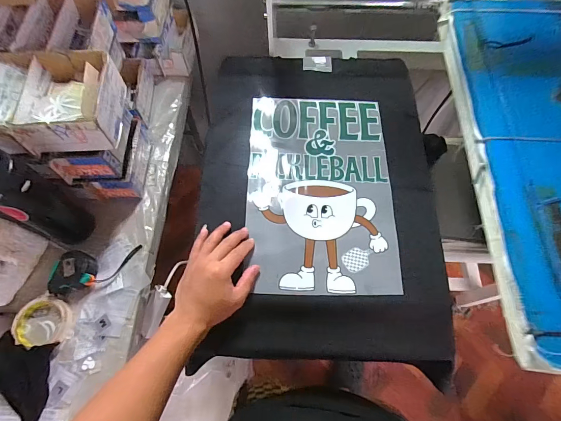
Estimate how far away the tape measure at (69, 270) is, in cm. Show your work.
Edge pixels: (51, 273), (97, 273)
Physical size ≈ 8.7 cm
Size in pixels = 97 - 51 = 46 px
Focal length ≈ 320 px
Depth = focal length · physical size / size in pixels = 320 · 8.7 / 46 = 60.5 cm
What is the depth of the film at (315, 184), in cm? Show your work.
Edge pixels: (323, 99), (323, 295)
Physical size ≈ 34.3 cm
Size in pixels = 295 - 99 = 196 px
Depth = focal length · physical size / size in pixels = 320 · 34.3 / 196 = 56.0 cm
